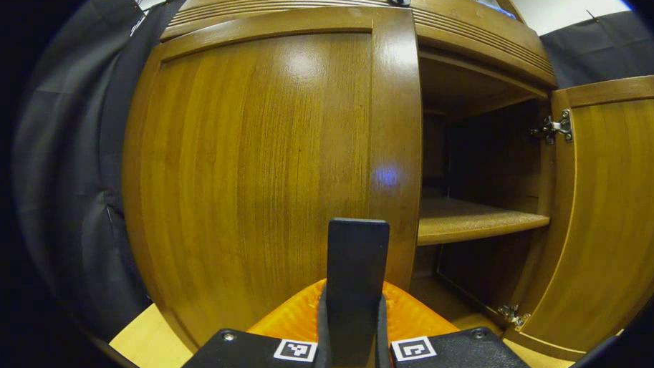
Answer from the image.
How far is pixel (160, 159) away from pixel (491, 53) (cm)? Spell it out.
=> thirty-seven centimetres
Depth reading at pixel (442, 72) (cm)? Spell it out.
=> twenty-two centimetres
Estimate the camera's range to pixel (231, 145). (Unit: cm) Spell it out.
=> sixteen centimetres
How much distance separates the camera from pixel (160, 159) (cm)? Spell it out.
=> seventeen centimetres
